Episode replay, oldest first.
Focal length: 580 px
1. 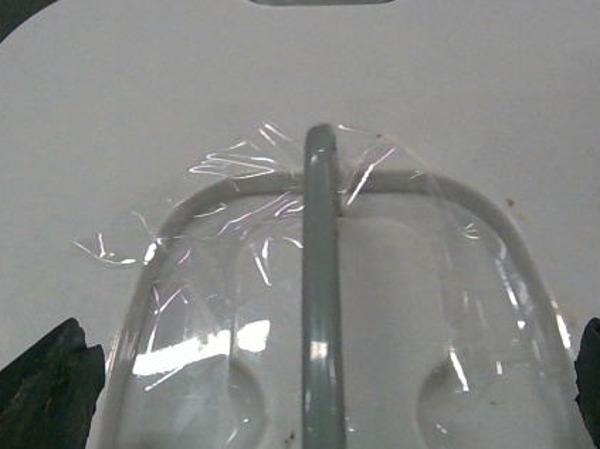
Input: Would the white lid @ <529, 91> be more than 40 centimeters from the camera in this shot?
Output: no
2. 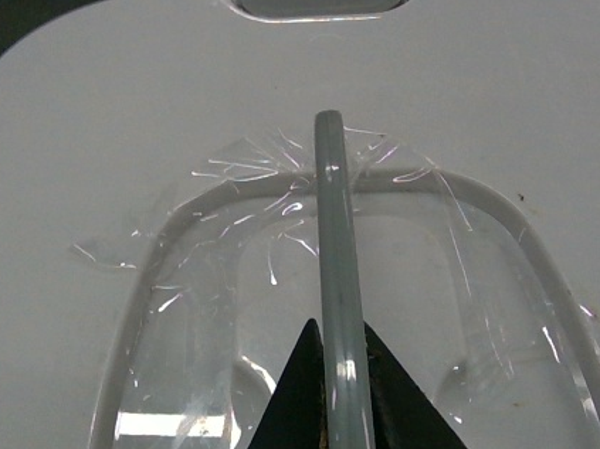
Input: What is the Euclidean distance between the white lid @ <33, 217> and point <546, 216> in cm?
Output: 13.3 centimeters
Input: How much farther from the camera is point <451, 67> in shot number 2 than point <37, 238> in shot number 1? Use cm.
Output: 4.0 centimeters
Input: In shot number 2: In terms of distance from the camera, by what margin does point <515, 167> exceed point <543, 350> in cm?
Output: 2.9 centimeters
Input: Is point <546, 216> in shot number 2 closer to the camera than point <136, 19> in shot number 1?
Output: yes
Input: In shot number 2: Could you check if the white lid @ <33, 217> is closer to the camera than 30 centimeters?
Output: yes
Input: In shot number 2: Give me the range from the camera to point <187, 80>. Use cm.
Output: 18.2 centimeters
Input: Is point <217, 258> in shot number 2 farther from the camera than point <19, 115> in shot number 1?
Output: no
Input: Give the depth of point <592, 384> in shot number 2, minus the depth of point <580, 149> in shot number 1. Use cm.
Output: -3.1 centimeters
